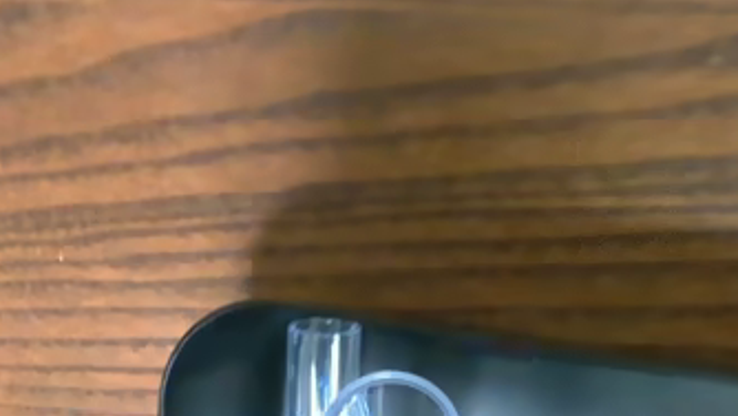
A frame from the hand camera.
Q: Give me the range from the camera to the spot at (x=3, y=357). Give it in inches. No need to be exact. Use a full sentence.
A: From the lens, the spot at (x=3, y=357) is about 8 in away.
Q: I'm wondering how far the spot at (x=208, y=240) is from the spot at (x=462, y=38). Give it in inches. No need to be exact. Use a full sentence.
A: The spot at (x=208, y=240) lies at a distance from the spot at (x=462, y=38) of about 3 in.
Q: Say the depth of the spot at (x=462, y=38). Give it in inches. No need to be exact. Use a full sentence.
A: The distance from the camera to the spot at (x=462, y=38) is 7 in.
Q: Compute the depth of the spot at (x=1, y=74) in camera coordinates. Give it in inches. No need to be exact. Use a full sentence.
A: Along the camera's viewing axis, the spot at (x=1, y=74) is 8 in out.
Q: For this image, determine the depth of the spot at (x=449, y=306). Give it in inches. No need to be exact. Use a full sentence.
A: From the viewpoint of this photo, the spot at (x=449, y=306) is 7 in away.
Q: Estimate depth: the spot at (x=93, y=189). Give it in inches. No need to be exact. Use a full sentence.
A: The camera depth at the spot at (x=93, y=189) is 8 in.
